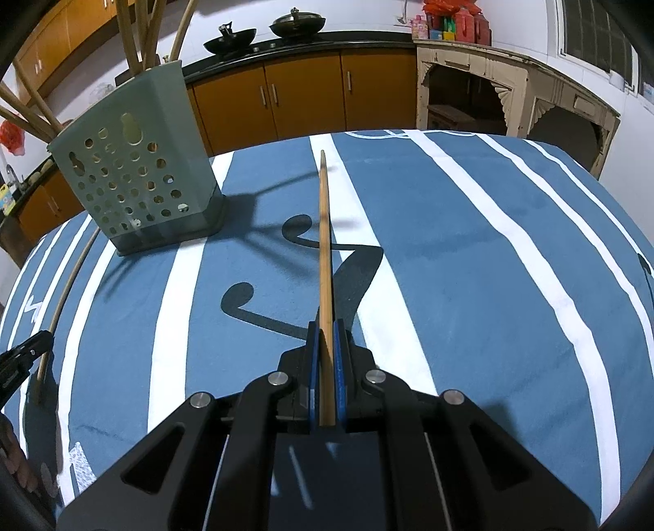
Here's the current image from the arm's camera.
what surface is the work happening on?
a table with a blue and white striped cloth
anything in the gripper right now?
Yes, a thin wooden stick is between the jaws, pointing away from the camera.
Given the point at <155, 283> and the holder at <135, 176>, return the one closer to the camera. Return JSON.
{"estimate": "holder at <135, 176>"}
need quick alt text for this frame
A black robot gripper with a wooden stick over a striped tablecloth, with a perforated grey-green basket of sticks nearby in a kitchen.
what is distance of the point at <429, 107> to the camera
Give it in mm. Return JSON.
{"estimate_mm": 1017}
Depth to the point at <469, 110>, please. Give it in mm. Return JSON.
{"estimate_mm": 966}
